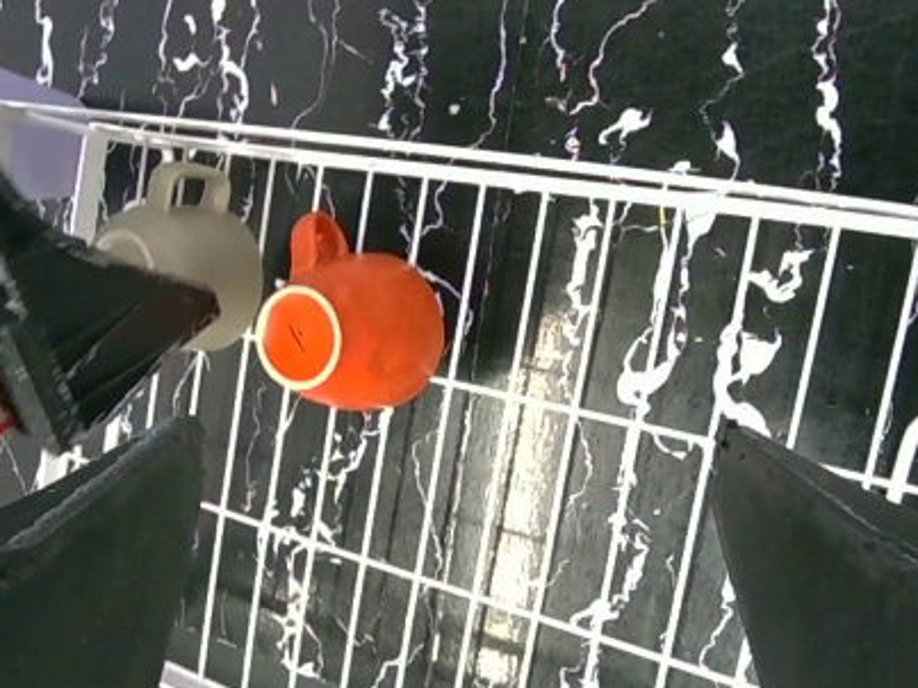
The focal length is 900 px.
the rack near <636, 176> L/R	right
